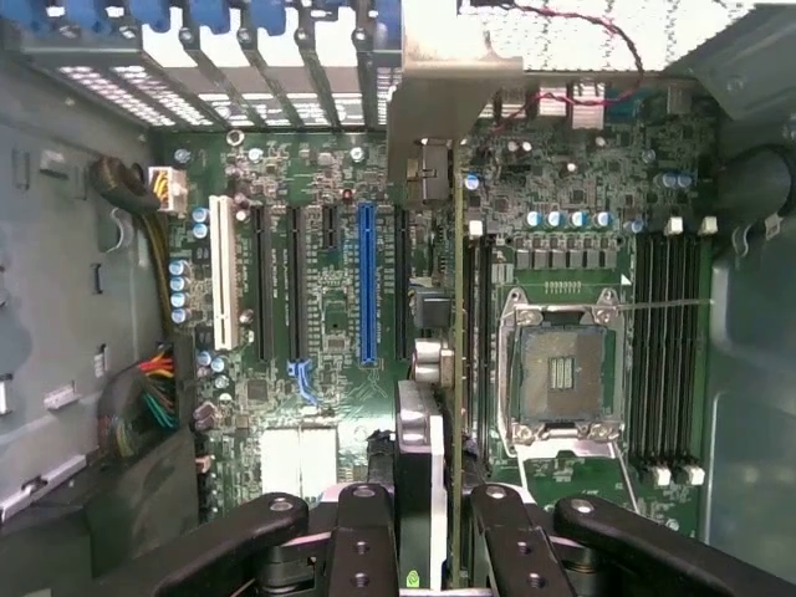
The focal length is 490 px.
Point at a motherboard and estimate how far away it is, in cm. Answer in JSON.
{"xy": [305, 260], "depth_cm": 28.4}
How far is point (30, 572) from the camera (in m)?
0.164
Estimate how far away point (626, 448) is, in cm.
29.8
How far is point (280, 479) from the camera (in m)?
0.289
